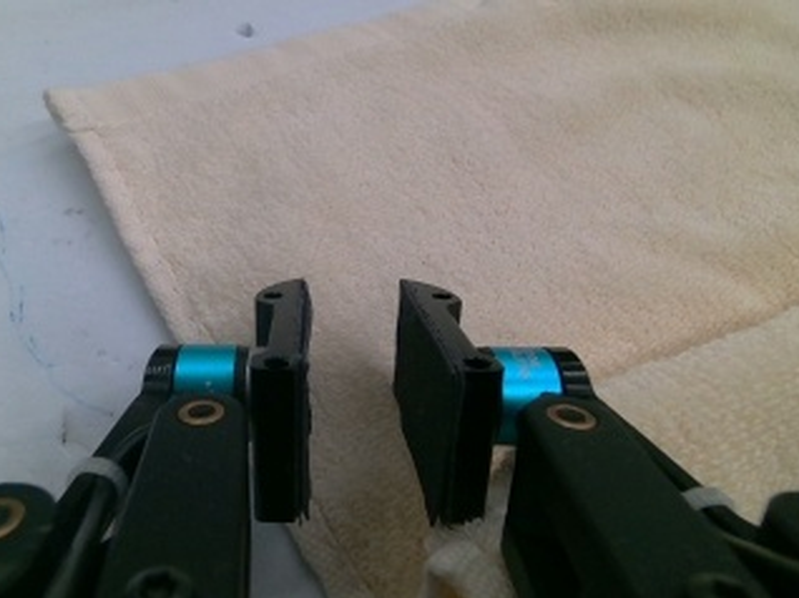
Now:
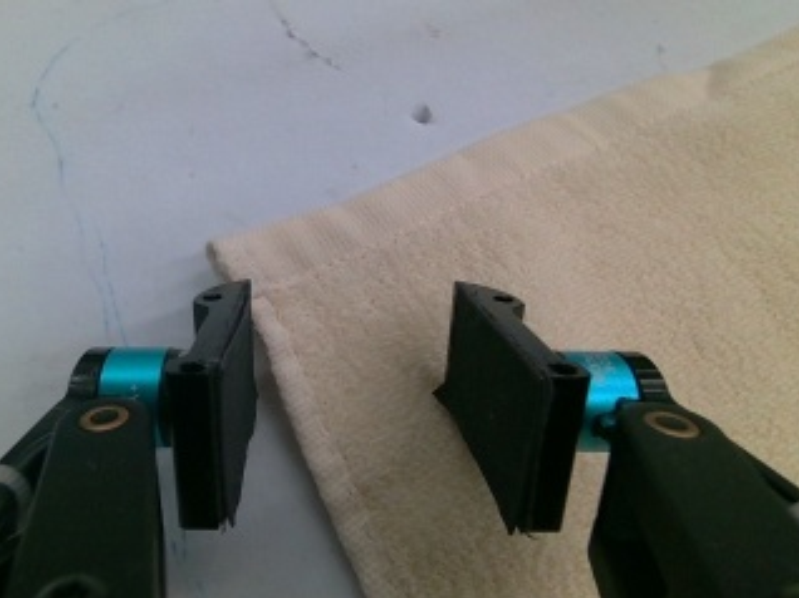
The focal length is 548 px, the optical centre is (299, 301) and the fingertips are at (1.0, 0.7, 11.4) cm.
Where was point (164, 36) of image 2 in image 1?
out of view
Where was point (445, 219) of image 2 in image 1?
[254, 85]
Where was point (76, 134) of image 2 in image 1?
out of view
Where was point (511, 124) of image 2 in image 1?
[318, 35]
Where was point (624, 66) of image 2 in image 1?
out of view
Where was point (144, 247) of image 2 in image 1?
[1, 120]
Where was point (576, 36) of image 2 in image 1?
out of view
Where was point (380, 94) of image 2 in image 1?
[210, 16]
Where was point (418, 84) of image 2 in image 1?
[241, 9]
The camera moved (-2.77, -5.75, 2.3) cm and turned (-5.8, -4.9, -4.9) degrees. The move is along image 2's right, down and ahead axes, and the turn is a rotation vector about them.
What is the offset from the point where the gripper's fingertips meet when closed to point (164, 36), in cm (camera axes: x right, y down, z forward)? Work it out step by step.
Same point in image 1: out of view, so can't triangulate
Depth by eye ~ 15.2 cm
Right of the camera = (x - centre x) * depth / focal length = (164 - 299) * 15.2 / 548 = -3.7 cm
Down from the camera = (y - centre y) * depth / focal length = (36 - 301) * 15.2 / 548 = -7.4 cm
From the fingertips = (right, down, depth) - fingertips = (-3.7, -7.4, 15.2) - (1.0, 0.7, 11.4) = (-4.7, -8.1, 3.8) cm
Between the fingers? no
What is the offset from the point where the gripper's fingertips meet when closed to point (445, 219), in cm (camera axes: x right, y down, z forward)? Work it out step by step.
Same point in image 1: (254, 85)
Lens distortion: small
With the camera's turn undone = (254, 85) rotated by (5.8, 4.9, 4.9) degrees = (322, 17)
Disparity in y = 17 - 219 = -202 px
Pixels from centre = 17 - 301 = -284 px
Depth = (focal length * move down - pixels from centre * move ahead) / disparity = (548 * (-5.75) - (-284) * 2.3) / (-202) = (-3151 - (-653.2)) / (-202) = -2497.8 / (-202) = 12.4 cm
Right of the camera = (x - centre x) * depth / focal length = (445 - 299) * 12.4 / 548 = 3.3 cm
Down from the camera = (y - centre y) * depth / focal length = (219 - 301) * 12.4 / 548 = -1.9 cm
From the fingertips = (right, down, depth) - fingertips = (3.3, -1.9, 12.4) - (1.0, 0.7, 11.4) = (2.3, -2.6, 1.0) cm
Between the fingers? no
